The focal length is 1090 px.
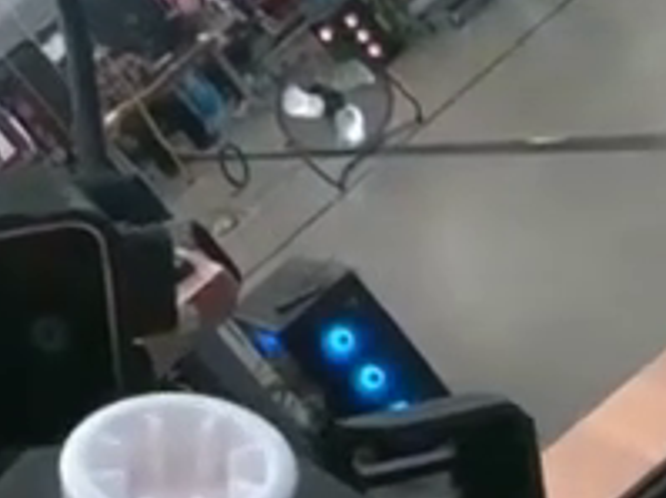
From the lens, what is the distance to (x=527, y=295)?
8.591 feet

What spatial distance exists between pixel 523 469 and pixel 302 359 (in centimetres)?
190.0

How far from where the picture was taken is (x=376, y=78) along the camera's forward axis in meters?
4.11

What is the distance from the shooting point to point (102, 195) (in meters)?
0.21

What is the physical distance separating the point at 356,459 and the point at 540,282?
2.47 meters

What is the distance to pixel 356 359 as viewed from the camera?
214.9cm

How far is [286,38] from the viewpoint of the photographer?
4233 millimetres

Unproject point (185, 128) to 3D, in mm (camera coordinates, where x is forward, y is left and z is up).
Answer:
(4171, 567, 462)

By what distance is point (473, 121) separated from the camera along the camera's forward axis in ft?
12.49

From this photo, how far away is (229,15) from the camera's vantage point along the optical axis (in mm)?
4211

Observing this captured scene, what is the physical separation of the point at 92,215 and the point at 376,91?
12.765 ft

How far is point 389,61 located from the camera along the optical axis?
13.953 feet

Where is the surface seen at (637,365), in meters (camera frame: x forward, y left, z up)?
(2.116, -0.531, -0.215)

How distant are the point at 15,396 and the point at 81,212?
0.04m

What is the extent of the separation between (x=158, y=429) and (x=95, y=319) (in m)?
0.12

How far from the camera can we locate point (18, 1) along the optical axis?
4.08 metres

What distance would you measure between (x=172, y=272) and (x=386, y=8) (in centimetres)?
418.6

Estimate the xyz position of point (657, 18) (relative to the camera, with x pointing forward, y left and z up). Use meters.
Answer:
(3.607, -0.939, 0.686)
